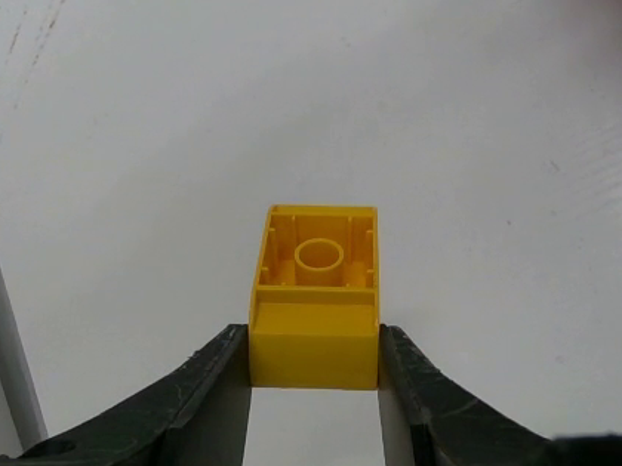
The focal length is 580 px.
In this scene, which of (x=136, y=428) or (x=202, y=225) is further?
(x=202, y=225)

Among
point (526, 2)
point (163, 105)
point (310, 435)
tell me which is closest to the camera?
point (526, 2)

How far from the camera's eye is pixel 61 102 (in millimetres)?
427

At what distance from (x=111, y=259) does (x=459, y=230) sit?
231 millimetres

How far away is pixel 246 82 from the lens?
35.8 cm

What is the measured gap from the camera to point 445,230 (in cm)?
29.3

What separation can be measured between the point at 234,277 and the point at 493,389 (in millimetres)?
160

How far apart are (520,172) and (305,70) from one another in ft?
0.448

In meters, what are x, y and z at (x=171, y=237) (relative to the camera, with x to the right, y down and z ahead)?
(-0.088, 0.003, 0.369)

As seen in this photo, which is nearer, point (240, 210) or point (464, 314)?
point (464, 314)

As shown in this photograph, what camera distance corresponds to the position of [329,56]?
0.335 metres

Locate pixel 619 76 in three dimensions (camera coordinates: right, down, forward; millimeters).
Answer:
(143, -72, 266)

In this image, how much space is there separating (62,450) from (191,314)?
0.287m

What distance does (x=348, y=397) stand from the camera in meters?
0.304

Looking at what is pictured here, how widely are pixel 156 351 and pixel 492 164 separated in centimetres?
23.0

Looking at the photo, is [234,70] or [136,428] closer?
[136,428]

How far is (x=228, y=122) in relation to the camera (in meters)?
0.360

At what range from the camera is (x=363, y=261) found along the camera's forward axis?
0.158m

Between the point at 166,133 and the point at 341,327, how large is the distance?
278 millimetres

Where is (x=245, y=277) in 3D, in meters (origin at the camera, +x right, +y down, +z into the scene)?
(-0.038, 0.026, 0.342)

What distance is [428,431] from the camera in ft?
0.257

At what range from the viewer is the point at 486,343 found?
10.88 inches

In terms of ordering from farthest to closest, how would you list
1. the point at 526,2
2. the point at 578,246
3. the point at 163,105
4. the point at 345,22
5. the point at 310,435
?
the point at 163,105
the point at 345,22
the point at 310,435
the point at 526,2
the point at 578,246
